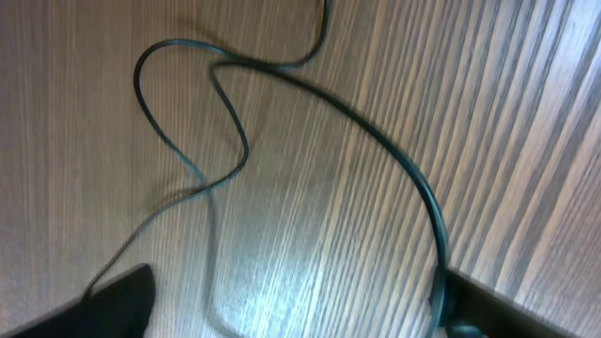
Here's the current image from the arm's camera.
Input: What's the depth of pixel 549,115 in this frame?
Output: Close to 18.6 centimeters.
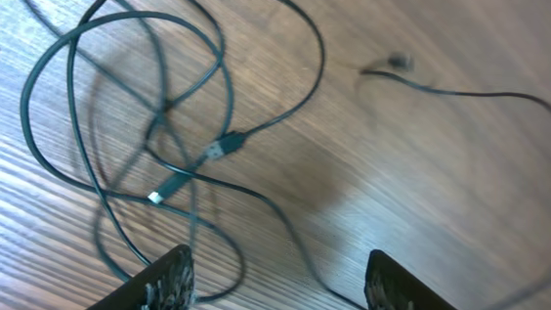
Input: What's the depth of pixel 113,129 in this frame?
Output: Close to 24.2 centimeters.
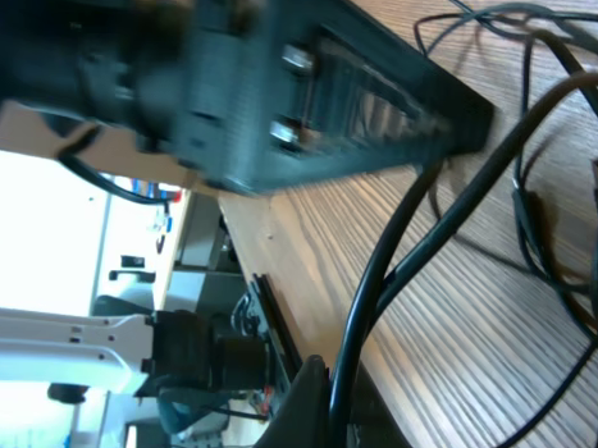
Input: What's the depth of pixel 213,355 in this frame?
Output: Close to 44.9 centimeters.
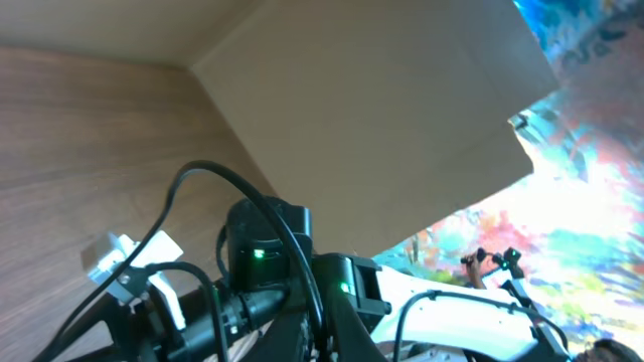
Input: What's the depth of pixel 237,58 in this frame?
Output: Close to 92.0 centimeters.
